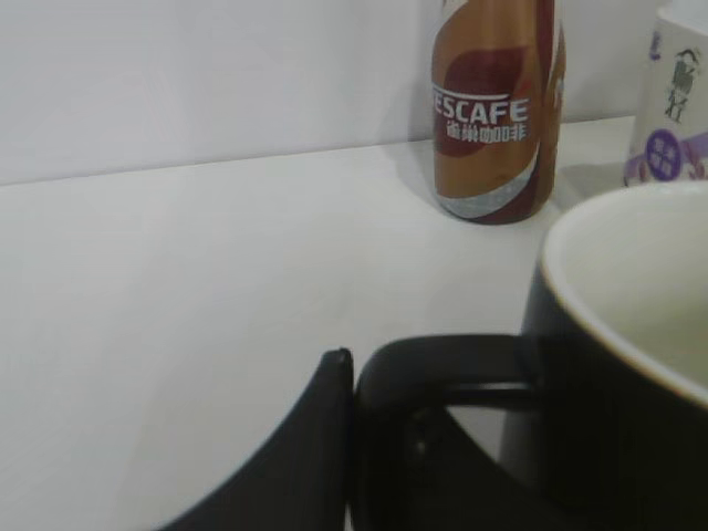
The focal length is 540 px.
[request] which one closer to camera, the black cup at (620, 365) or the spot at (389, 128)?
[reply] the black cup at (620, 365)
[request] Are the camera and the spot at (121, 93) separated by more than 23 centimetres? True or false?
[reply] true
[request] What depth would a depth sensor at the camera report for the spot at (385, 492)? A rough figure will do. Write numbers in words.
[reply] nine centimetres
